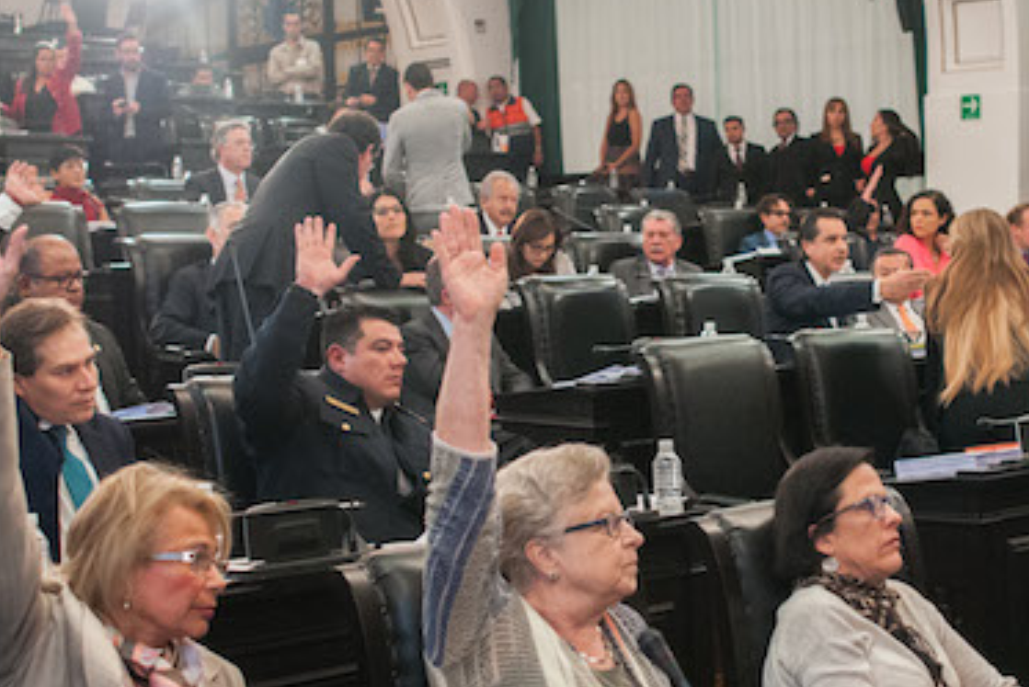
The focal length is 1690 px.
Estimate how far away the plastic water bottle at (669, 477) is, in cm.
352.7
